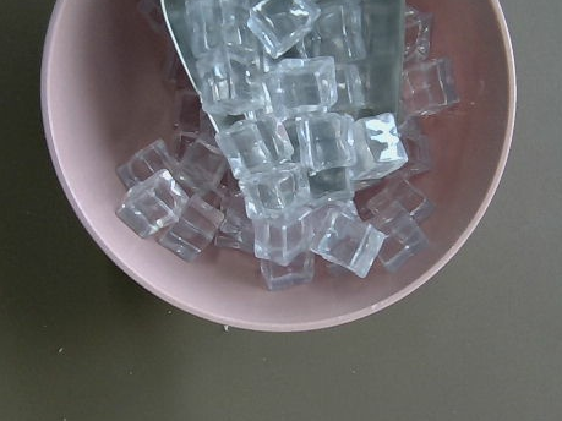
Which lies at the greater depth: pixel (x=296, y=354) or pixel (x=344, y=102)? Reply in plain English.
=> Looks like pixel (x=296, y=354).
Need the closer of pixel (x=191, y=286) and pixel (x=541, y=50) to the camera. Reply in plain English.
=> Going with pixel (x=191, y=286).
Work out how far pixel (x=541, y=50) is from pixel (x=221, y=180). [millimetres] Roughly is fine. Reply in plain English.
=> I get 210 millimetres.
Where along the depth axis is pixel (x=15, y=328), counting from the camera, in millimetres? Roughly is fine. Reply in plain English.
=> About 335 millimetres from the camera.
